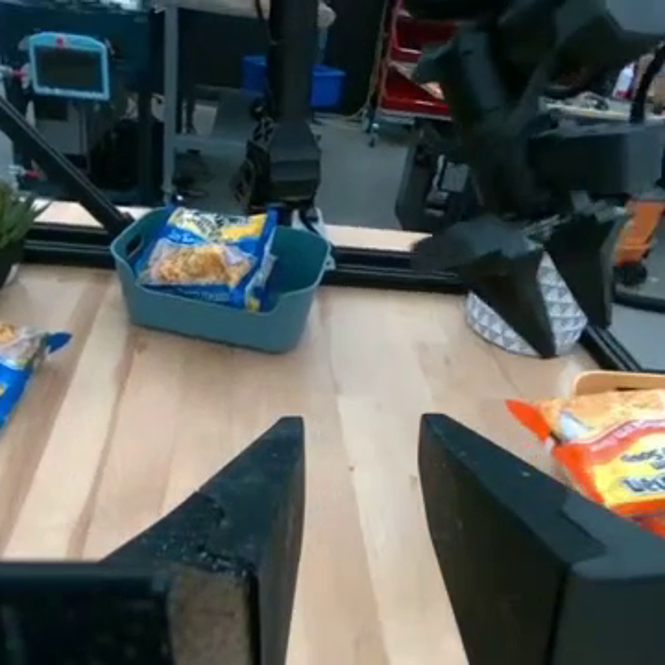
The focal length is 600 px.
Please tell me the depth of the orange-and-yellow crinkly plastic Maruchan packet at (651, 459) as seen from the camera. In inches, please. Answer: It's roughly 15 inches from the lens.
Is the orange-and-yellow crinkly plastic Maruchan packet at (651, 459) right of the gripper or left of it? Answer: I'd say right.
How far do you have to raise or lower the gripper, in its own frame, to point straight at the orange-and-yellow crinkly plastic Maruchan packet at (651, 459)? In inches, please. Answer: 6 inches down in the tool frame.
